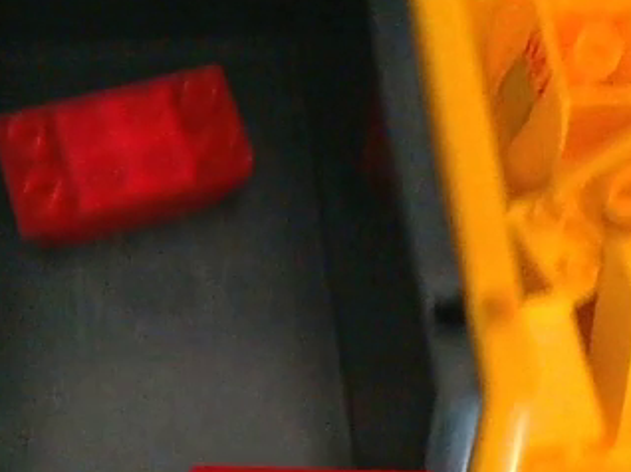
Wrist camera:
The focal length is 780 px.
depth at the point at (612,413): 0.198 m.
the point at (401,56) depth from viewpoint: 0.171 m.
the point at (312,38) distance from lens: 0.230 m.
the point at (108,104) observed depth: 0.217 m.
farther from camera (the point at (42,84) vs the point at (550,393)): The point at (42,84).
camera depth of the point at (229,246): 0.229 m.
